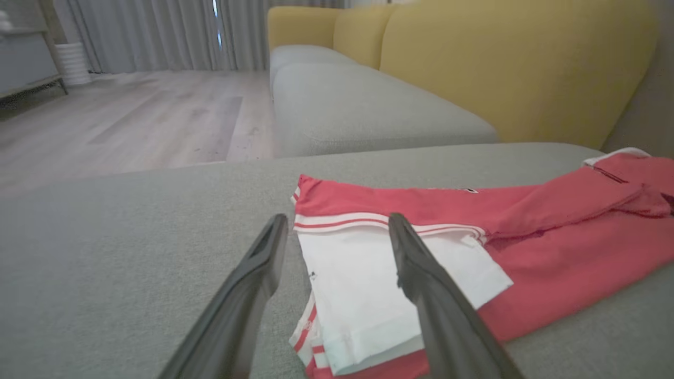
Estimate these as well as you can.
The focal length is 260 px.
Question: how far away is the point at <186, 153> from the camera in this shot
Answer in metres. Leave out the unit.
Answer: 1.21

Question: Judging by depth only, is the point at <244, 30> nearer to the viewer than the point at <247, 171>?
Answer: No

Question: How far does the point at <214, 149> lie from the point of view of this shot (metres)? Leave out the unit.
Answer: 1.25

Question: depth from camera for the point at <118, 305>
Answer in metres. Leave out the unit.
Answer: 0.17

